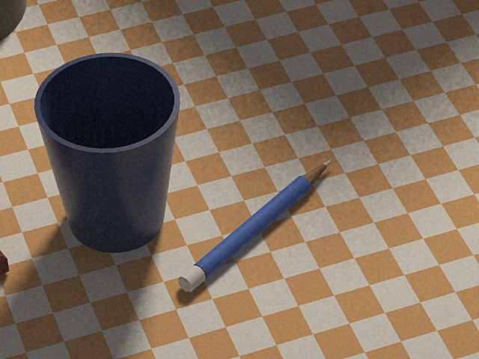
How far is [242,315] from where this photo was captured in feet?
2.962

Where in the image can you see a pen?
(249, 229)

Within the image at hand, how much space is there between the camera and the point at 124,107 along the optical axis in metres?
0.933

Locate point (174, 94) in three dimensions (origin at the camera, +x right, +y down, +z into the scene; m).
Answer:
(-0.034, -0.045, 0.891)

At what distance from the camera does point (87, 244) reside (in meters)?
0.935

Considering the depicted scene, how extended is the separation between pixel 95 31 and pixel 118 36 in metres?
0.016

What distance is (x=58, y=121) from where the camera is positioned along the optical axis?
91.7cm

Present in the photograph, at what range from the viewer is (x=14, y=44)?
105.4 cm

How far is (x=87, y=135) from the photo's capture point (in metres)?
0.940

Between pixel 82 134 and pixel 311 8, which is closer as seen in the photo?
pixel 82 134

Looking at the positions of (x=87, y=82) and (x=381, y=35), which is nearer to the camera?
(x=87, y=82)

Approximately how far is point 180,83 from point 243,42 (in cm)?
5.4

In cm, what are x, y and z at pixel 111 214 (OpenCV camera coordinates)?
(-6.8, 1.9, 90.4)

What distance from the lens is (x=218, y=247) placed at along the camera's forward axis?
3.027ft

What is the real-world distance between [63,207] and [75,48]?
15.3 centimetres

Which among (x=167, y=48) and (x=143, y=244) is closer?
(x=143, y=244)

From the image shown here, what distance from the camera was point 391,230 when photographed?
94.5 centimetres

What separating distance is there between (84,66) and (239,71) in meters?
0.149
